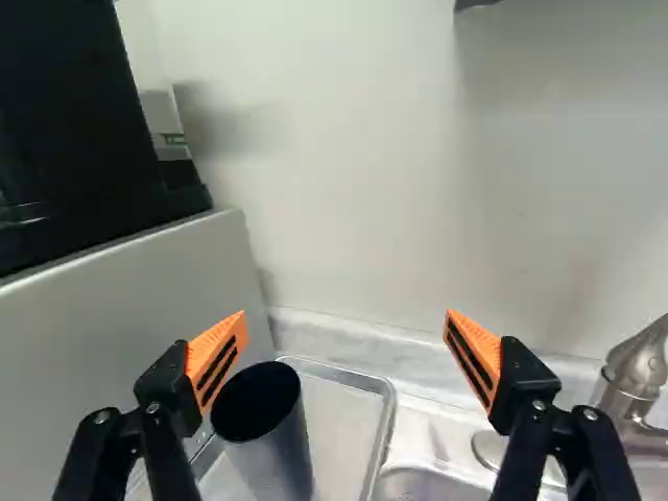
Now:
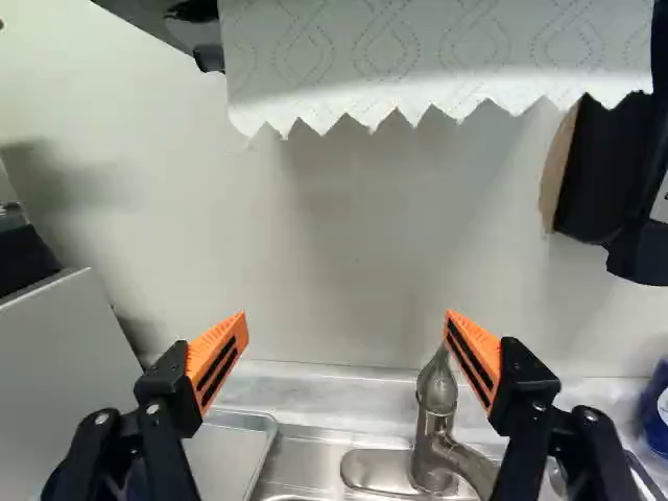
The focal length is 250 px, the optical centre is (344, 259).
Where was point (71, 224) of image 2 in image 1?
[213, 171]
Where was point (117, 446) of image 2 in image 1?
on the gripper
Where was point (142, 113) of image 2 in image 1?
[308, 47]
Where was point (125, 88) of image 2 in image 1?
[295, 20]
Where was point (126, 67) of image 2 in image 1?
out of view
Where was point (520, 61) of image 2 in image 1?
out of view
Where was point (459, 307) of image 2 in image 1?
[645, 283]
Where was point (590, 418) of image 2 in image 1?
on the gripper
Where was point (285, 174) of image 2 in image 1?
[458, 111]
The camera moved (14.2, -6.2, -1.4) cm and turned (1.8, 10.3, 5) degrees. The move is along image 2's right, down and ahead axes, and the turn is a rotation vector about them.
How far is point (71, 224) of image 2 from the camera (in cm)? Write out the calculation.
Match in image 1: (213, 171)
Lens distortion: too large to triangulate
Depth ≈ 41.4 cm
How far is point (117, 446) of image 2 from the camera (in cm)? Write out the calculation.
Match in image 1: it moves with the camera, so can't triangulate
Depth ≈ 9.9 cm
